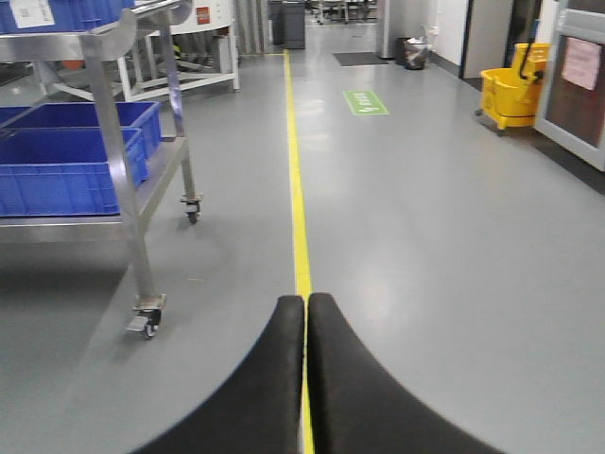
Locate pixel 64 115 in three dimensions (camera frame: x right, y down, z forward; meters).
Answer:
(-0.906, -0.372, 1.810)

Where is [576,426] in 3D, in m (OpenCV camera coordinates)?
(0.677, 0.525, 1.157)

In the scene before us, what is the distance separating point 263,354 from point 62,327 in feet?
5.391

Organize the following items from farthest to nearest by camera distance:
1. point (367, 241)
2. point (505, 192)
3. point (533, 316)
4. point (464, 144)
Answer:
1. point (464, 144)
2. point (505, 192)
3. point (367, 241)
4. point (533, 316)

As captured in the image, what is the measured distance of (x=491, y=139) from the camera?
3030mm

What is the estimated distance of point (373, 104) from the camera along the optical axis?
3819 millimetres

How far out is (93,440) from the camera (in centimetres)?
114.0

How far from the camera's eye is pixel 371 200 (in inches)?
89.32

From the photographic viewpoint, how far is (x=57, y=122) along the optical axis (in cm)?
181.6

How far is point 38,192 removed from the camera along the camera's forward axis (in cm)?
133.5

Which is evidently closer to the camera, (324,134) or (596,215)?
(596,215)

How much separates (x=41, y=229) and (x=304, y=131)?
2.134 metres

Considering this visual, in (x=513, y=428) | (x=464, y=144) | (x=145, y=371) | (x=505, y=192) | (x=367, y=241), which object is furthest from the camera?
(x=464, y=144)

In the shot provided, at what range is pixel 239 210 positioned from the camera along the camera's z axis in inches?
87.10

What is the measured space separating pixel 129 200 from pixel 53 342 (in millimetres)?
537

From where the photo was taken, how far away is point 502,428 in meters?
1.152

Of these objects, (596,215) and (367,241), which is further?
(596,215)

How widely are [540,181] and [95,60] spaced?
2.193 meters

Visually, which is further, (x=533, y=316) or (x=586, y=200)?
(x=586, y=200)

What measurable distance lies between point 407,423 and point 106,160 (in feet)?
5.524

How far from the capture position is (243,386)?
0.250 ft

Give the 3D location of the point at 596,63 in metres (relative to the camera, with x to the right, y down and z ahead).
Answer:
(1.419, -0.716, 2.256)

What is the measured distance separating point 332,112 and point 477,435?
2.849 m
